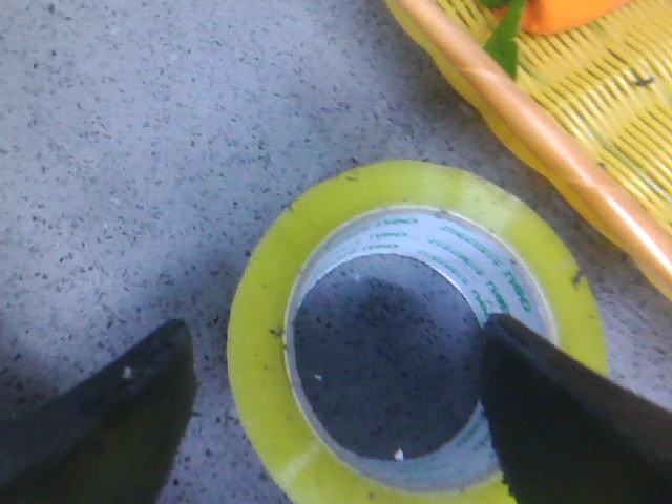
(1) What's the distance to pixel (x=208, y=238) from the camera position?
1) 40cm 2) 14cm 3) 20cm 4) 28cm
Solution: 3) 20cm
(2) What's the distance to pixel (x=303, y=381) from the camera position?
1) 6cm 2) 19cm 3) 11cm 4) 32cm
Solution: 2) 19cm
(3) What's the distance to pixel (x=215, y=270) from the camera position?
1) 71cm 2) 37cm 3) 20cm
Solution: 3) 20cm
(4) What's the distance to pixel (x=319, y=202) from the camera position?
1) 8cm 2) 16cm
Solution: 2) 16cm
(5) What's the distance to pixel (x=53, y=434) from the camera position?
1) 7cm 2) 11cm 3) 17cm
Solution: 1) 7cm
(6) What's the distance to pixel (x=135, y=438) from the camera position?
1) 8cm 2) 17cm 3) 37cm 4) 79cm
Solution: 1) 8cm
